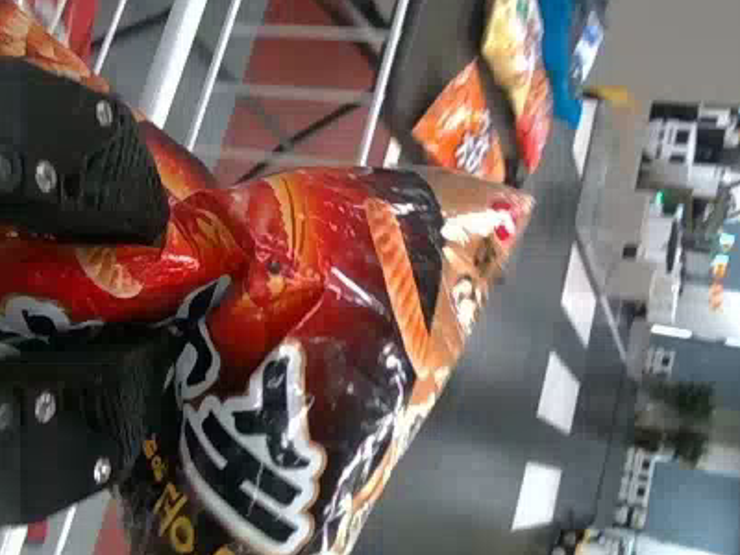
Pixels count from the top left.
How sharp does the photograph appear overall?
The photograph is somewhat blurry and grainy, particularly in the background.
Give the depth of point x=515, y=6 relative to the camera. (Unit: mm) Answer in JSON.
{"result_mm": 1093}
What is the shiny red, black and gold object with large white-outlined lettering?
A snack bag
Quick one: depth of the bag at x=283, y=406? (Unit: mm) Answer in JSON.
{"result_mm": 167}
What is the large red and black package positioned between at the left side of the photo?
The black gripper fingers
